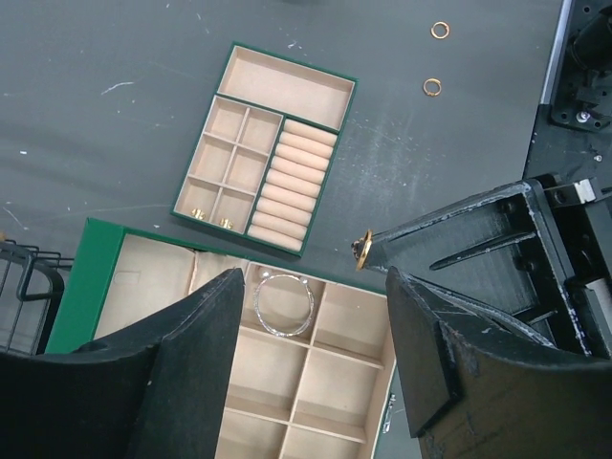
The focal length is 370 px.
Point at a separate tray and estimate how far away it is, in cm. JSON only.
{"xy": [287, 81], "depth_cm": 44.9}
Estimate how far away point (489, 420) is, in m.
0.063
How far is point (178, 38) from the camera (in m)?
0.458
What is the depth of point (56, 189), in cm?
43.8
